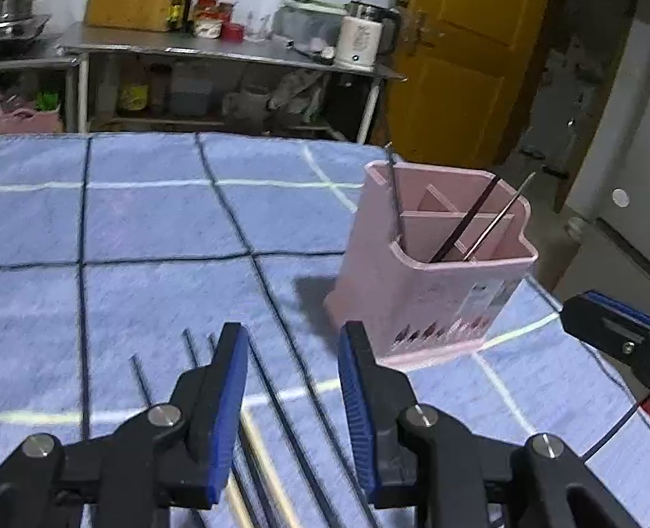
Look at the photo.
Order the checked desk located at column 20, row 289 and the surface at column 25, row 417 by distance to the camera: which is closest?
the surface at column 25, row 417
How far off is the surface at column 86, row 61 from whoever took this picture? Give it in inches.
38.1 inches
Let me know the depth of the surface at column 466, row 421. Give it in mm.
313 millimetres
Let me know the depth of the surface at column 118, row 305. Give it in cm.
31.7 centimetres
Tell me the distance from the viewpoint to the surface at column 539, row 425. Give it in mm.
324 millimetres
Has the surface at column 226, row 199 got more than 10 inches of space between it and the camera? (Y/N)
Y
